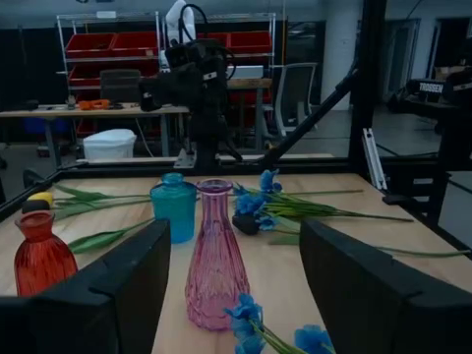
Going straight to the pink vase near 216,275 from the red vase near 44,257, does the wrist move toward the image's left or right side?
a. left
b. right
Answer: b
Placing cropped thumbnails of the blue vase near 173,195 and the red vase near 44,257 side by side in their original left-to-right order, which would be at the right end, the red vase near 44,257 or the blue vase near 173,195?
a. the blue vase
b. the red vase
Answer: a
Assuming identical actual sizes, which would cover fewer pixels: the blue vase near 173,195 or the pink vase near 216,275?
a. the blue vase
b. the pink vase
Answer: a
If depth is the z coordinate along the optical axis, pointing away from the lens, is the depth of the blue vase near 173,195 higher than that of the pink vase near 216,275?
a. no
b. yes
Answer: b
